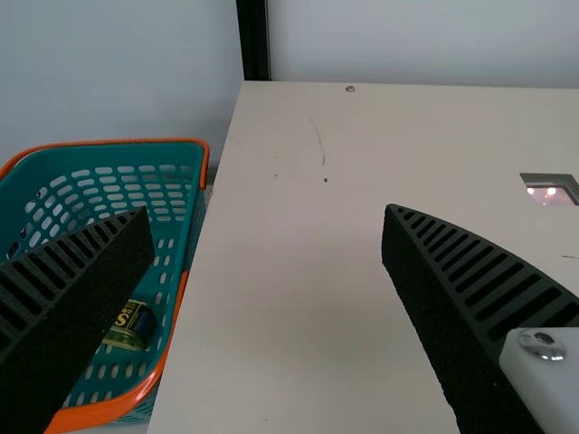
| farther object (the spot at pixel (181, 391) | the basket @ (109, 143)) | the basket @ (109, 143) |
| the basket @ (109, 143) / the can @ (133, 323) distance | 27 centimetres |
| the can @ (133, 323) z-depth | 48 centimetres |
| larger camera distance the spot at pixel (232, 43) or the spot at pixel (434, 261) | the spot at pixel (232, 43) |
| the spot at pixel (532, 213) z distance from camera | 38 centimetres |
